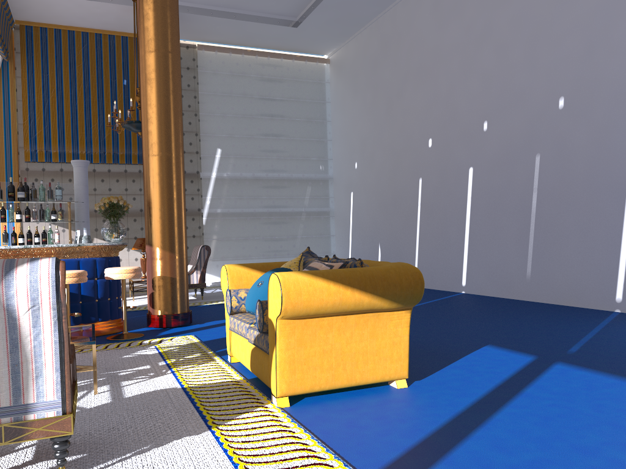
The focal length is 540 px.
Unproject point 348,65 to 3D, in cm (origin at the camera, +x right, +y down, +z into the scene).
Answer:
(59, -427, 1323)

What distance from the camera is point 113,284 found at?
637 cm

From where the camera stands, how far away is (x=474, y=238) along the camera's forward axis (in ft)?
30.0

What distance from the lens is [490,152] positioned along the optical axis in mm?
8696

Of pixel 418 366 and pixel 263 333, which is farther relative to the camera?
pixel 418 366

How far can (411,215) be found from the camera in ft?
35.8

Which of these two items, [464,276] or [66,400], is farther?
[464,276]

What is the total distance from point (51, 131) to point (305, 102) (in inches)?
236

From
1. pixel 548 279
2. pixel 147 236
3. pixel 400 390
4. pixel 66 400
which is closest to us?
pixel 66 400

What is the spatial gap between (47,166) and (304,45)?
6.62m

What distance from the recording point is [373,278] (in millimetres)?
3401

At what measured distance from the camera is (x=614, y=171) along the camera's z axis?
21.9 ft

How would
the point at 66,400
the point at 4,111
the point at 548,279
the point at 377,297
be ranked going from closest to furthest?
1. the point at 66,400
2. the point at 377,297
3. the point at 548,279
4. the point at 4,111

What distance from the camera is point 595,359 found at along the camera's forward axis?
427 cm

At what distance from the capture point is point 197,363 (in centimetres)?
460

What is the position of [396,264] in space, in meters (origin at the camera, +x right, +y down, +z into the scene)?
(0.48, 0.16, 3.61)

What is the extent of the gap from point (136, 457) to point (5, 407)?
0.67 m

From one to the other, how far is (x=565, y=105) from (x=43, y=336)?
709cm

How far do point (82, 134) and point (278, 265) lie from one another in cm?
897

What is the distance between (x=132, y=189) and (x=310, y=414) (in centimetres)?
1044

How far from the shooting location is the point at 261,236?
44.2 feet

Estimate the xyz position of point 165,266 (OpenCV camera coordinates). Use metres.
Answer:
(-1.93, 0.32, 6.58)

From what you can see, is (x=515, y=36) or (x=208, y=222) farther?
(x=208, y=222)
